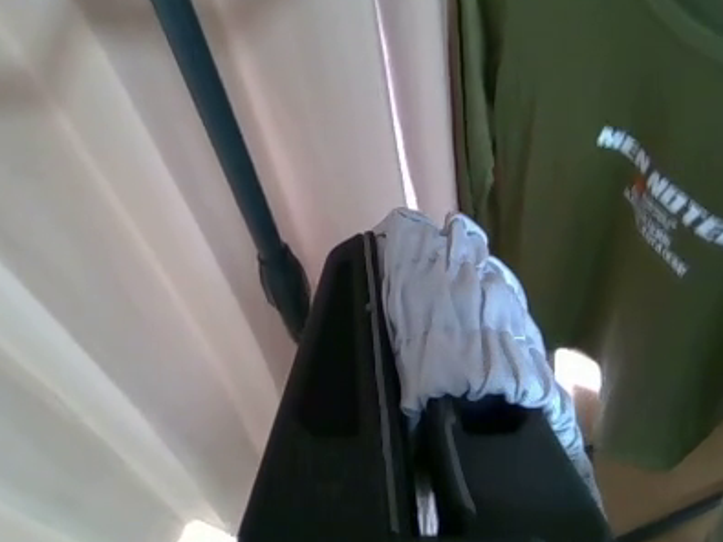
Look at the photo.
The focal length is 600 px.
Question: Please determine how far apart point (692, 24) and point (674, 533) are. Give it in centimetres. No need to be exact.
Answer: 95 centimetres.

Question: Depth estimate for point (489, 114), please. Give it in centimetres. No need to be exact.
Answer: 62 centimetres.

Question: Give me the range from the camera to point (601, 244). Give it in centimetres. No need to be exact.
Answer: 60 centimetres.

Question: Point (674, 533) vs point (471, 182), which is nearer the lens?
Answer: Point (471, 182).

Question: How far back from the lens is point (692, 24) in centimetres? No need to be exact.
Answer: 39 centimetres.

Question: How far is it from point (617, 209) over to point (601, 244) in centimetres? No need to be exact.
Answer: 6 centimetres.

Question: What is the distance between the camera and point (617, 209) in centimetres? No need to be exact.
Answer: 55 centimetres.

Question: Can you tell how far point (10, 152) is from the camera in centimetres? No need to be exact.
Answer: 50 centimetres.

